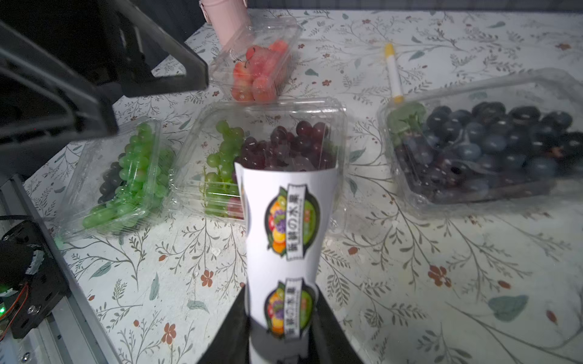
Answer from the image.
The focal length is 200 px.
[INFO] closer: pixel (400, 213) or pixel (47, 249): pixel (400, 213)
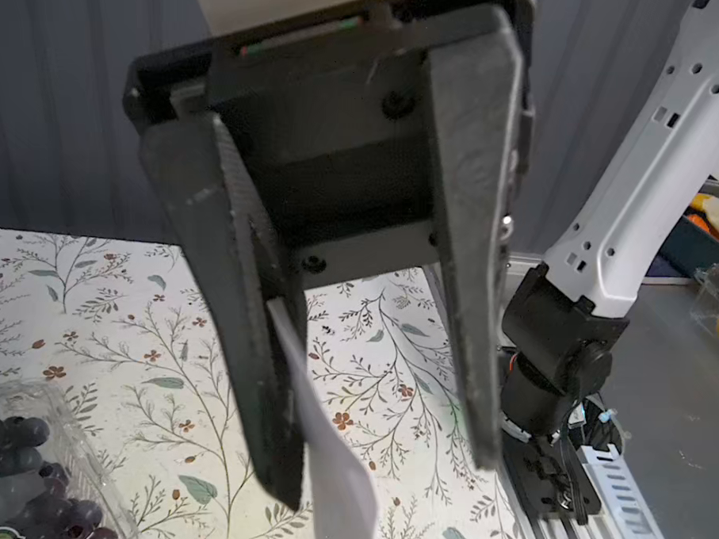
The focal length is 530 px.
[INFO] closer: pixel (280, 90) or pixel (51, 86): pixel (280, 90)
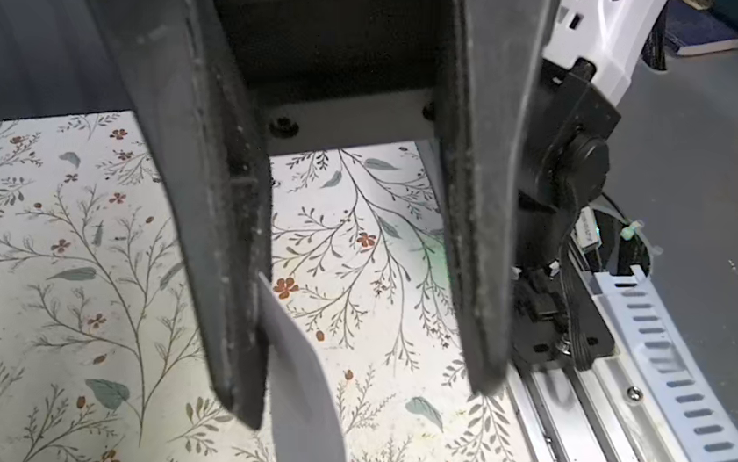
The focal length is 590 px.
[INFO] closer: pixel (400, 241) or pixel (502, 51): pixel (502, 51)
